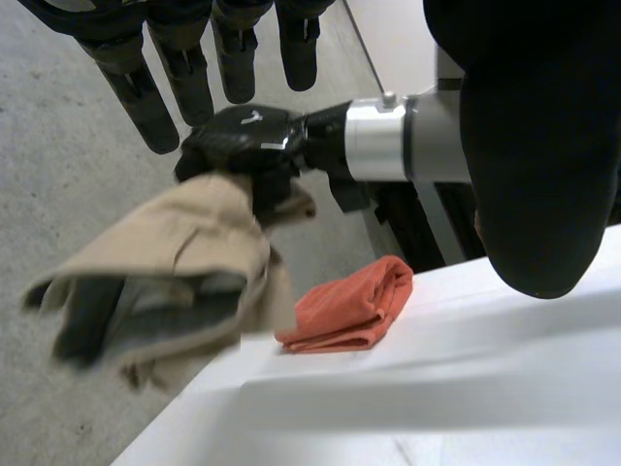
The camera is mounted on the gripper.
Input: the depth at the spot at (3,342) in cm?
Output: The camera is separated from the spot at (3,342) by 54.7 centimetres.
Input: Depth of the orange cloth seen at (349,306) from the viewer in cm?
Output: By my estimate, the orange cloth seen at (349,306) is 58.8 centimetres from the camera.
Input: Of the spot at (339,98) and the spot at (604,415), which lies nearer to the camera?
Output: The spot at (339,98) and the spot at (604,415) differ in depth, and the closer of them is the spot at (604,415).
